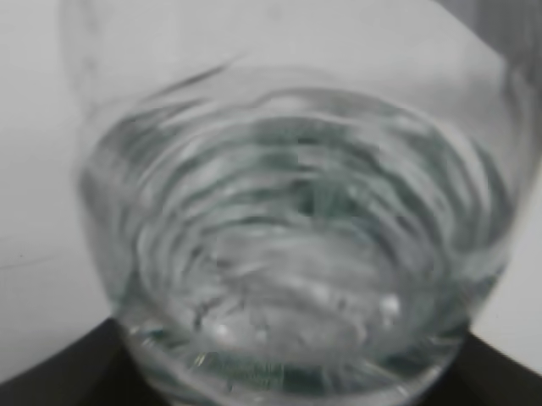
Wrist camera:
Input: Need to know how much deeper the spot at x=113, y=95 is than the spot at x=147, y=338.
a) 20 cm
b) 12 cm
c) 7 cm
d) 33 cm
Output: a
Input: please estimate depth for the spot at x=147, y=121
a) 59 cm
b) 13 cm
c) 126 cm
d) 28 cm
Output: d
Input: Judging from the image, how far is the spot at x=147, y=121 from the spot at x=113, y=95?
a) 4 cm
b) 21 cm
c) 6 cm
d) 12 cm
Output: a
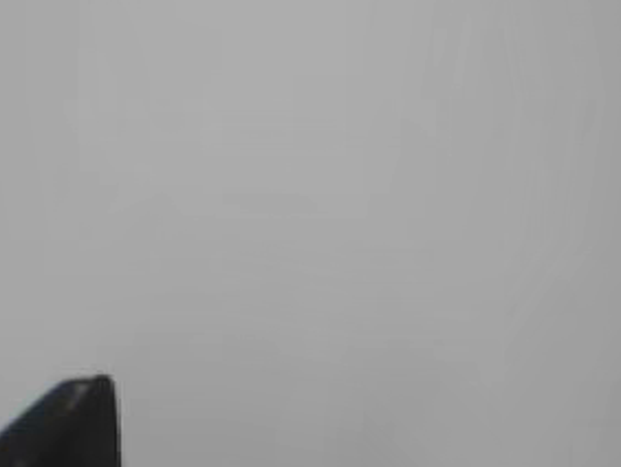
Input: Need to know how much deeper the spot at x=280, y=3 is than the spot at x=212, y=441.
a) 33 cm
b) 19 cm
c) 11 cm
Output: b
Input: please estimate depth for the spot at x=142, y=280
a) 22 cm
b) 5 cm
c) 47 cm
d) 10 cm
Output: c
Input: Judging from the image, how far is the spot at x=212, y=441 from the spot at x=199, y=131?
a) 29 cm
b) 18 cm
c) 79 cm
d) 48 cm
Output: b
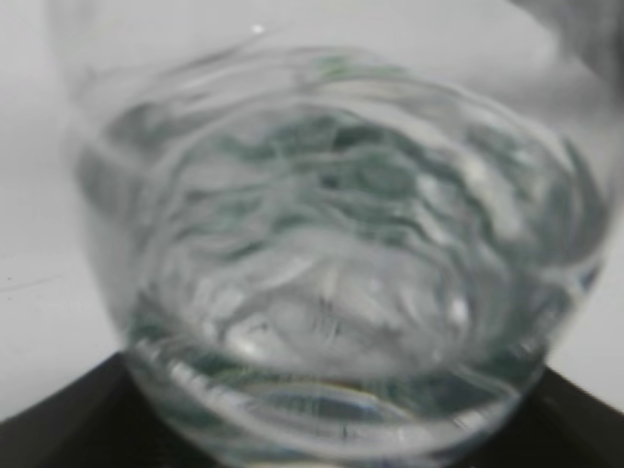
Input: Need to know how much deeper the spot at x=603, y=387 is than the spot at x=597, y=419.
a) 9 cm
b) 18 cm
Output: a
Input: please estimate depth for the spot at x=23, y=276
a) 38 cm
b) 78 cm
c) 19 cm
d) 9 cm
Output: c
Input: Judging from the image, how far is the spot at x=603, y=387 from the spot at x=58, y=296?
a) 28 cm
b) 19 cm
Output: b
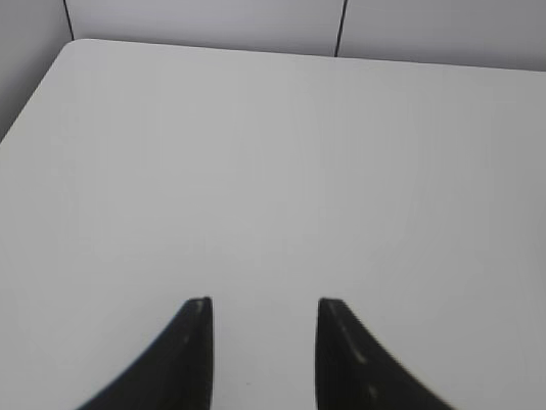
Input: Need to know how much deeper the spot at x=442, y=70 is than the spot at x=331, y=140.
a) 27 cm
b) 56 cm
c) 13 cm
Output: c
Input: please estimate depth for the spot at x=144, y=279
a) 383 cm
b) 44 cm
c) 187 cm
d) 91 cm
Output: b
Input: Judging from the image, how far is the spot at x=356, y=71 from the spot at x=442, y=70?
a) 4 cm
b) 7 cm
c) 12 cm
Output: c
